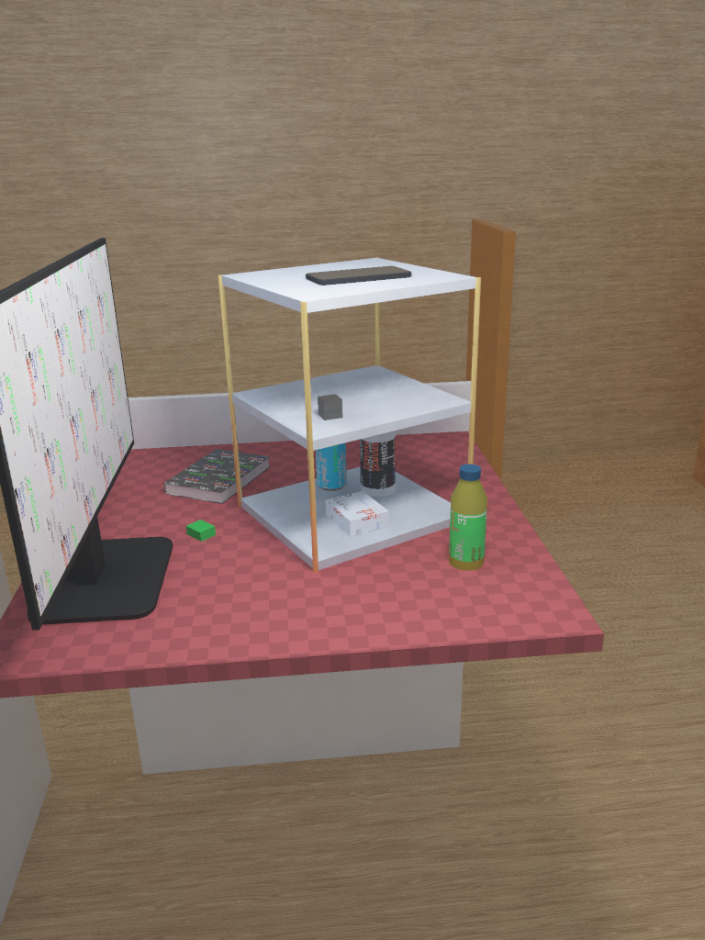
What's the z-distance of the bottle @ (378,464) from the camera?
Answer: 1.31 m
What's the distance to the cube @ (330,407) from the camera position?
Answer: 1.13 m
Which of the two, the block @ (200,530) or pixel (418,353), is further from the camera?
Answer: Pixel (418,353)
How far is the book @ (216,476) from me, looking through this camera?
Answer: 1.41 m
What's the depth of pixel (115,568) in this frame?
Answer: 1.14 m
Checking: how far is pixel (379,435) from my camera right now?
Answer: 1.29 m
Could you check which is nearer to the camera, pixel (651,616) or pixel (218,347)?
Answer: Pixel (651,616)
what is distance of pixel (675,679) to the camera
Answer: 2.24 m
